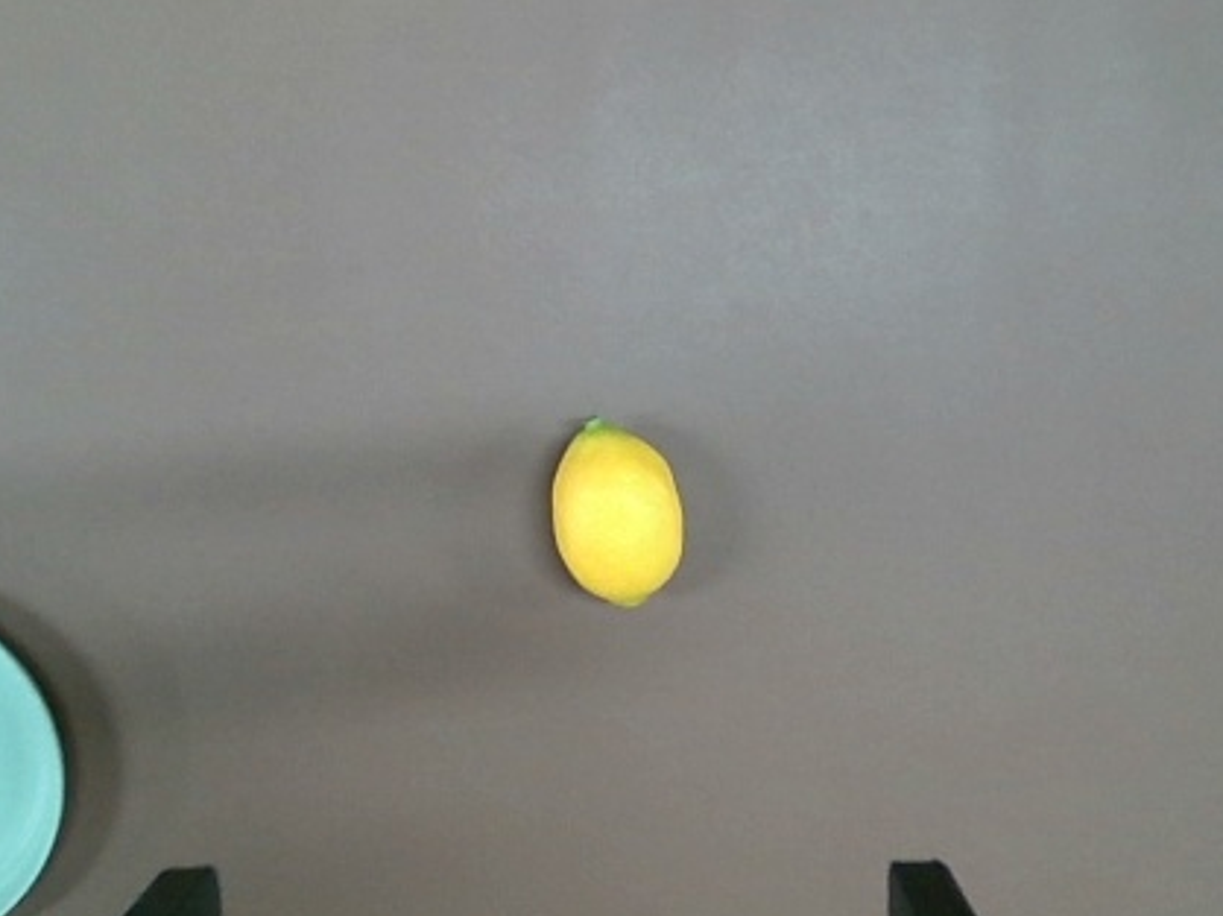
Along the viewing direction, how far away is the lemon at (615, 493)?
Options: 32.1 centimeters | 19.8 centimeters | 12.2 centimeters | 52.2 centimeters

52.2 centimeters

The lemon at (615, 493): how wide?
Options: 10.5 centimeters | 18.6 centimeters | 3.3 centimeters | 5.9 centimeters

5.9 centimeters

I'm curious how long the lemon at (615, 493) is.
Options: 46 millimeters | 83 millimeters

83 millimeters

